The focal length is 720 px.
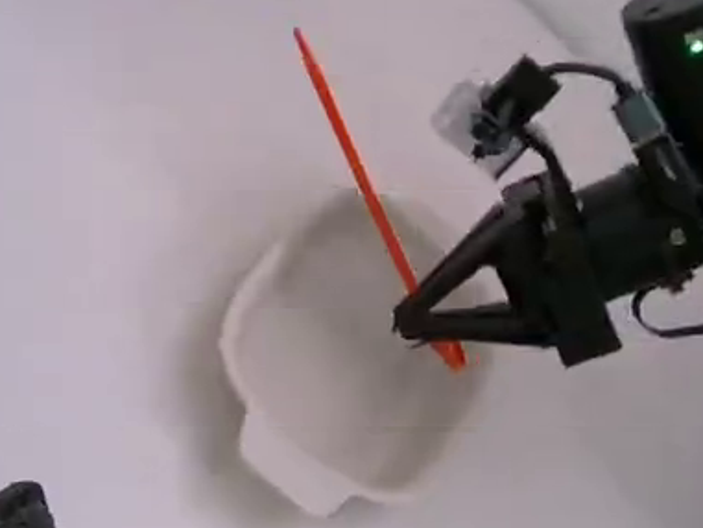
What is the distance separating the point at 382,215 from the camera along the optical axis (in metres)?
0.445

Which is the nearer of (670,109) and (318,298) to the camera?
(670,109)

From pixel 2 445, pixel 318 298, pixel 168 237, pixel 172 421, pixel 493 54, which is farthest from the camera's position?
pixel 493 54

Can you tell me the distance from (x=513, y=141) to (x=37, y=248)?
24.3 cm

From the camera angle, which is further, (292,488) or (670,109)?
(292,488)

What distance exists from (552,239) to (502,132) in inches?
2.06

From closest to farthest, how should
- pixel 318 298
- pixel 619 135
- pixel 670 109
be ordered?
pixel 670 109, pixel 318 298, pixel 619 135

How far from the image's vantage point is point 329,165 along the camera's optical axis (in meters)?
0.533

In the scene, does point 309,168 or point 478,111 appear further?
point 309,168

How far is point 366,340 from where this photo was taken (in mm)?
454

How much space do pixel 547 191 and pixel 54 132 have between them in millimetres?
279

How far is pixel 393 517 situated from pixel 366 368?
0.293 ft

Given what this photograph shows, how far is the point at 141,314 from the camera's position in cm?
38.6

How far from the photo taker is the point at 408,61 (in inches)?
26.62

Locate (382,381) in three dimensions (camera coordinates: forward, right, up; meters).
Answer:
(0.443, 0.020, -0.072)

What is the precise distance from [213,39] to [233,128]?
0.087 m

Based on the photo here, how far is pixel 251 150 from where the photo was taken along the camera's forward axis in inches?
19.62

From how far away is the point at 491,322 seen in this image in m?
0.357

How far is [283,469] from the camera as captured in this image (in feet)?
1.087

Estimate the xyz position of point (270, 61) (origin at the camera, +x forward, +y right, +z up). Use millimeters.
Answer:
(564, -62, 157)

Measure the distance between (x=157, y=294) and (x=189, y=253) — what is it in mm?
36

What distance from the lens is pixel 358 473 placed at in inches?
15.63

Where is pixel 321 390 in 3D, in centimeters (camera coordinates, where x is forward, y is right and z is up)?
(41.6, -1.6, -7.2)
